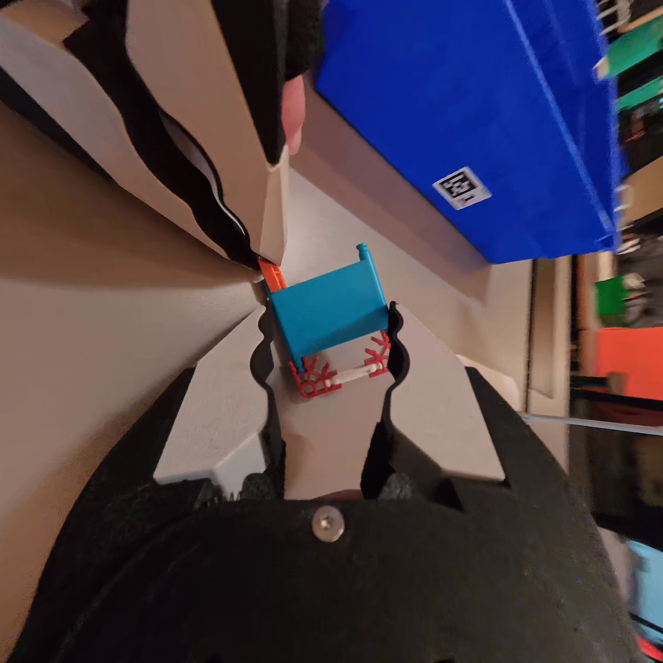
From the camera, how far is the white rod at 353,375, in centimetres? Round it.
Roughly 15 cm.
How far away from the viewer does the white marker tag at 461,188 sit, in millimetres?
231 mm, roughly.
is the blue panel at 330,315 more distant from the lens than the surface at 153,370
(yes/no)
Yes
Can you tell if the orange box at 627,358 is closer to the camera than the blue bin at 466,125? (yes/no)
No
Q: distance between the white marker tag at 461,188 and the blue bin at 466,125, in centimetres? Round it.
approx 6 cm
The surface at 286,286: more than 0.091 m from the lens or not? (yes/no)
Yes
